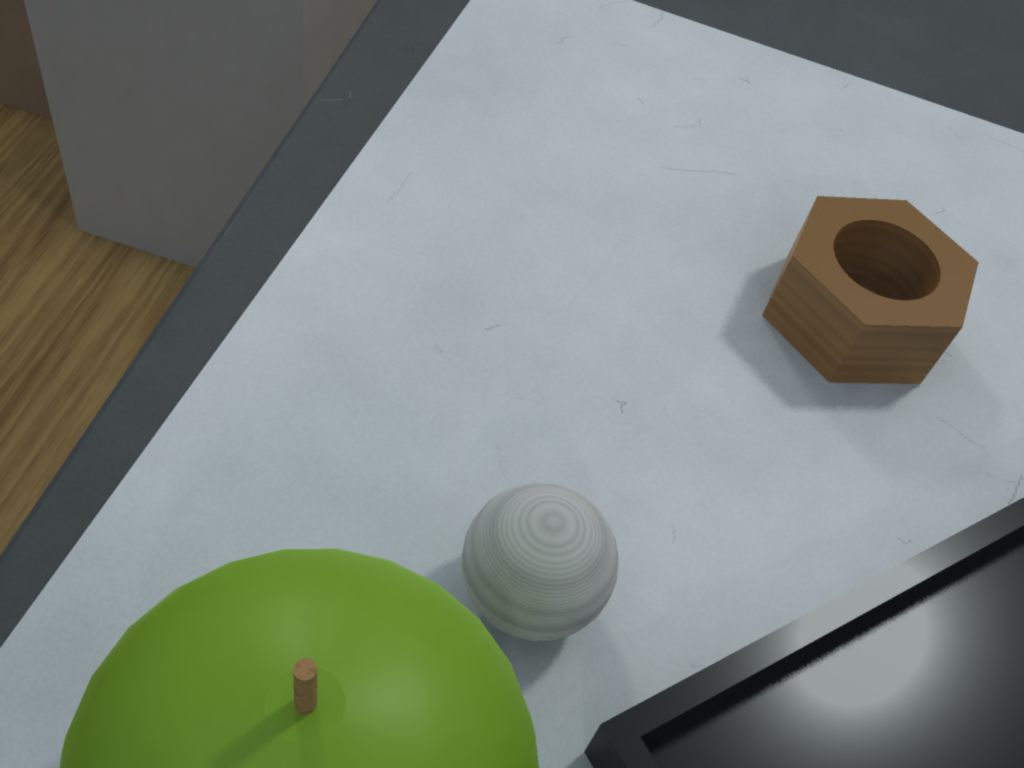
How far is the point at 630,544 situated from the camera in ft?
0.683

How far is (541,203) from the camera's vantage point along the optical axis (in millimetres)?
262

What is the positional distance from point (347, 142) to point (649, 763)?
16.8cm

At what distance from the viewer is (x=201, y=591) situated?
0.137m

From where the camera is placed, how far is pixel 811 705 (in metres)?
0.190

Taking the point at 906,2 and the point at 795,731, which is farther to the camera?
the point at 906,2

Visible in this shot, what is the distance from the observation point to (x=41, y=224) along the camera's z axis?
1455mm

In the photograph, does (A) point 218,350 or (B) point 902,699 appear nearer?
(B) point 902,699

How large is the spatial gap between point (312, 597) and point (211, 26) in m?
1.115

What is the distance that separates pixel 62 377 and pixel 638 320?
1.214 m

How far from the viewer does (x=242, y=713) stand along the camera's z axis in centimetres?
12.1

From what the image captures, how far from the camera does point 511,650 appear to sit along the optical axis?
19.2cm

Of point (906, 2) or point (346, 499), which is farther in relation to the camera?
point (906, 2)

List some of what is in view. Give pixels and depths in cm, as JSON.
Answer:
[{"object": "ball", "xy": [540, 561], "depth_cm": 17.4}]

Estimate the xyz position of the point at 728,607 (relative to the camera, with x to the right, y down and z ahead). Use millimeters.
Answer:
(41, 42, 203)

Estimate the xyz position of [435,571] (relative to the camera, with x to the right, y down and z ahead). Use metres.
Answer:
(-0.014, 0.035, 0.199)

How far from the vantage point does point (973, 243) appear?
0.909 ft
